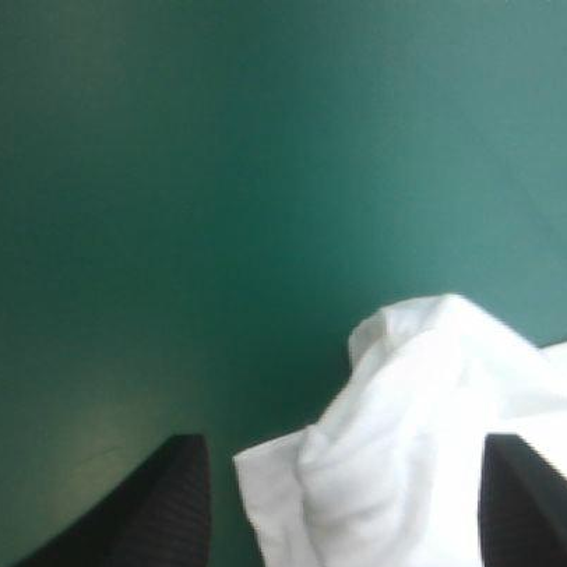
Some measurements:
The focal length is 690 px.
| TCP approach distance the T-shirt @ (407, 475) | 9 centimeters. |
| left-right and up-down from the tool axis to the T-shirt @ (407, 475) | Right: 2 centimeters, then down: 6 centimeters. |
